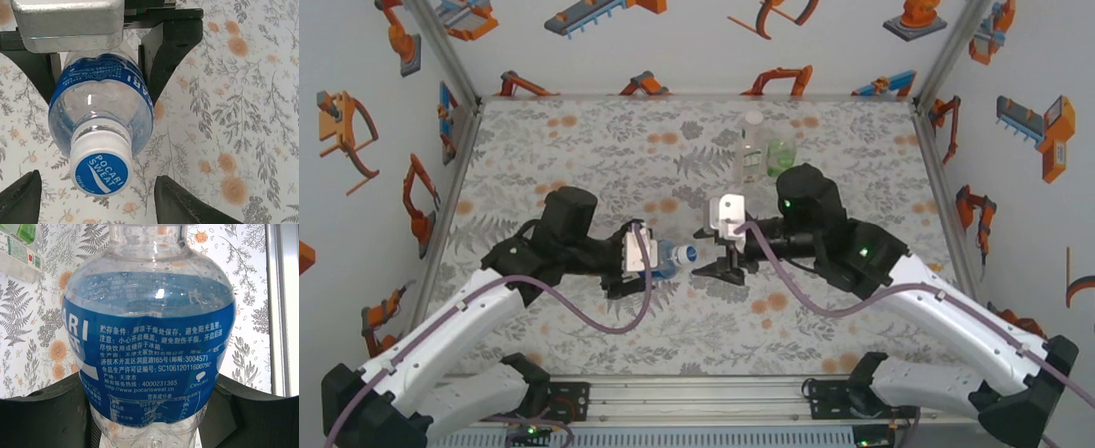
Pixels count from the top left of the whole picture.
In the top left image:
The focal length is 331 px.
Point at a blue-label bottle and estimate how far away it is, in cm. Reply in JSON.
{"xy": [99, 103], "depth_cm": 17.7}
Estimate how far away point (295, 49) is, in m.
0.609
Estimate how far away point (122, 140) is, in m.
0.155
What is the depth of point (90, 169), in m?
0.150
